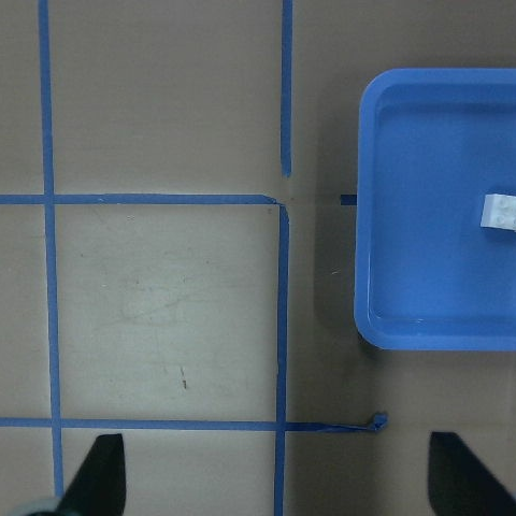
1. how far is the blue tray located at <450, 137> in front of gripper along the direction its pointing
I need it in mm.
352
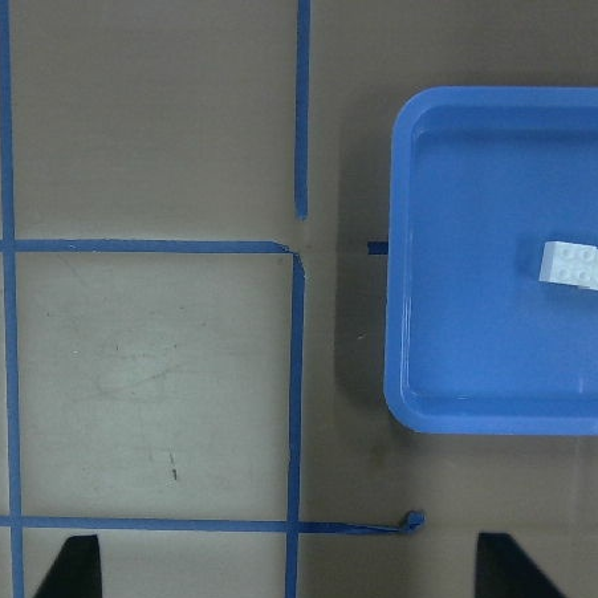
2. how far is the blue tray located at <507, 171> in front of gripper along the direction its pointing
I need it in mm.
353
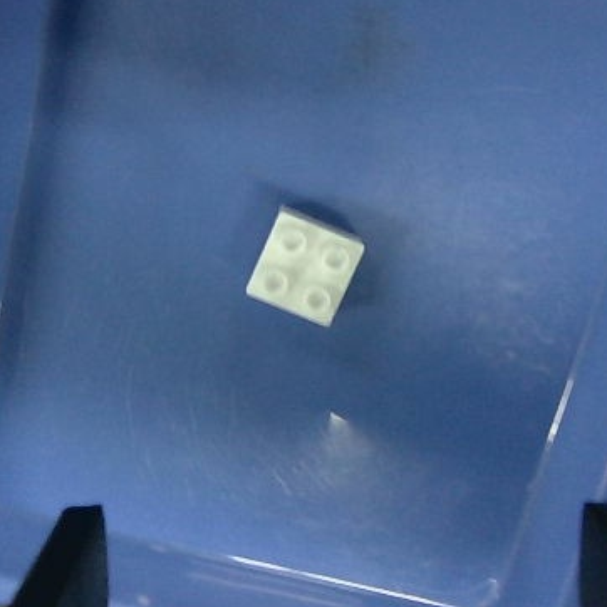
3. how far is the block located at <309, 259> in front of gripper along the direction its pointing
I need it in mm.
115
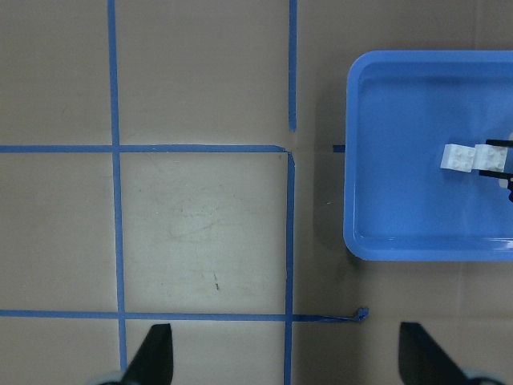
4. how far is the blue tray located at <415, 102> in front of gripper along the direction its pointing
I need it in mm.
352
